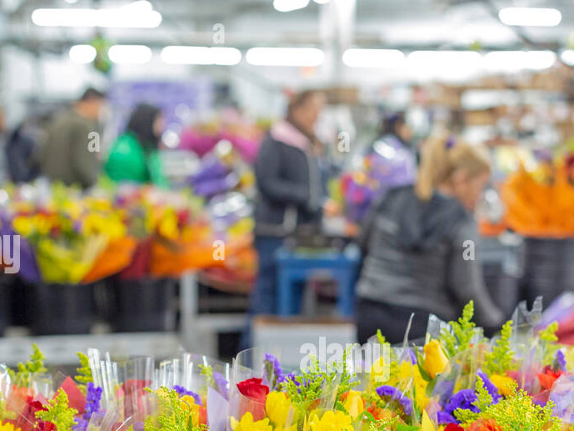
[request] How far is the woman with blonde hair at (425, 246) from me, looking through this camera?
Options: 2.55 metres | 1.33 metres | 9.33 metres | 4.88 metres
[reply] 4.88 metres
